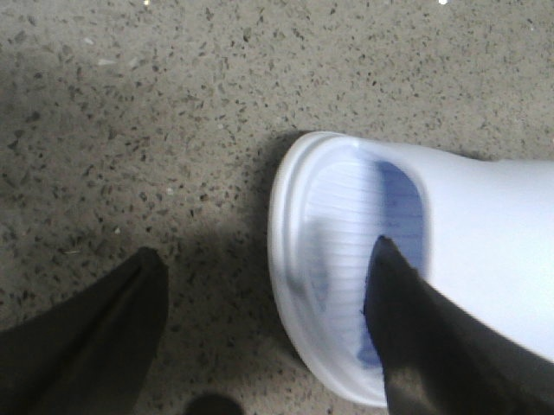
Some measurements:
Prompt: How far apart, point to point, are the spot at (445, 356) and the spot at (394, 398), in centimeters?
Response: Approx. 2.5 cm

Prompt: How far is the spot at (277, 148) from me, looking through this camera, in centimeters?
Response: Approx. 16.3 cm

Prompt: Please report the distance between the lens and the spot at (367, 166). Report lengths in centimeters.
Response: Approx. 15.7 cm

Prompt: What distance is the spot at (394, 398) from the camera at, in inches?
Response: Approx. 3.8 in

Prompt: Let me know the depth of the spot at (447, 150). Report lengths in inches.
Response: Approx. 8.2 in

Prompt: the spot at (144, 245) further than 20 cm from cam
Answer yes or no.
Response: No

